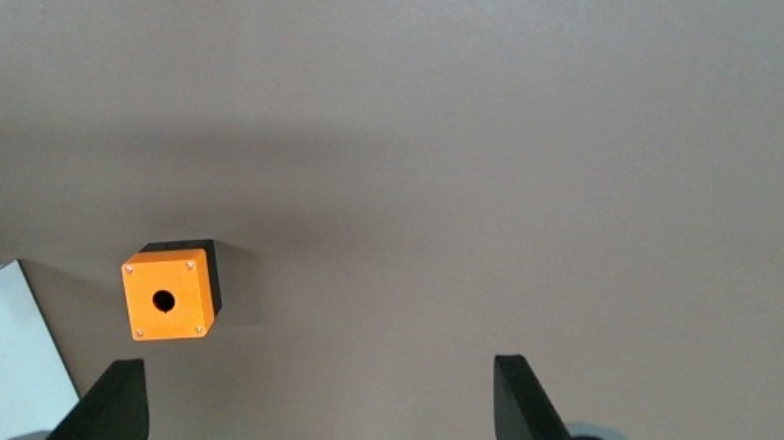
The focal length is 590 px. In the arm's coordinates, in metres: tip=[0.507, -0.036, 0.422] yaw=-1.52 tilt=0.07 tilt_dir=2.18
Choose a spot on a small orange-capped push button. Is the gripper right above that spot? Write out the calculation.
Small orange-capped push button: at (170, 284)
Going straight down, the gripper lands at: (370, 144)
Error right in the picture ~ -0.184 m
Error up in the picture ~ -0.123 m
Picture right, in the arm's axes = (cos(yaw), sin(yaw)) = (cos(-1.52), sin(-1.52)) = (0.051, -0.999)
Picture up, in the arm's axes = (-sin(yaw), cos(yaw)) = (0.999, 0.051)
Move = error right * picture right + error up * picture up = -0.184 * (0.051, -0.999) + (-0.123) * (0.999, 0.051) = (-0.132, 0.178) m
Target = tip + move = (0.507, -0.036) + (-0.132, 0.178) = (0.375, 0.142) m
Distance to move = sqrt((-0.132)**2 + 0.178**2) = 0.222 m
Lined up (within 0.02 m)? 0.222 >= 0.02, so no
